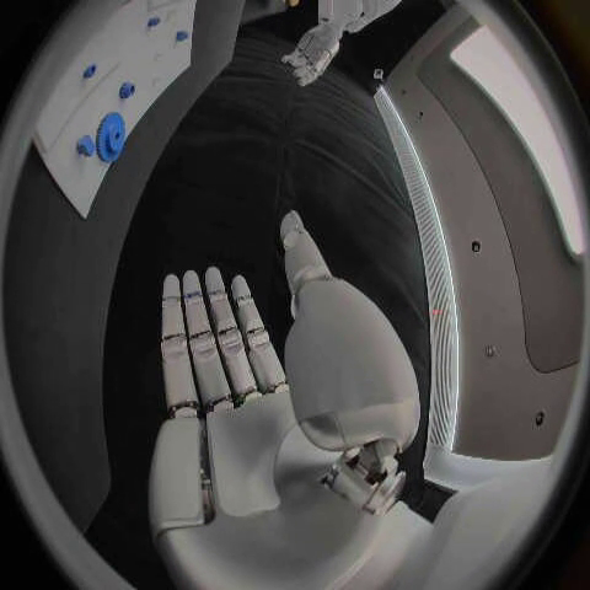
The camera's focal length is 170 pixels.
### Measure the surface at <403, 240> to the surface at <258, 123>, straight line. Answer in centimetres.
115.0 cm

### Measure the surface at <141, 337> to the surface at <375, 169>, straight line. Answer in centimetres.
160.2 cm

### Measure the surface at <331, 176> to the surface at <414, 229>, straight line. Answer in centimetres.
86.5 cm

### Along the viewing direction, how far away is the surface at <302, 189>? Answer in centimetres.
76.6 cm

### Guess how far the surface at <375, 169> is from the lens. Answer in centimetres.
105.7 cm

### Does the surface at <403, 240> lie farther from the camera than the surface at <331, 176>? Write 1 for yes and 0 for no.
1

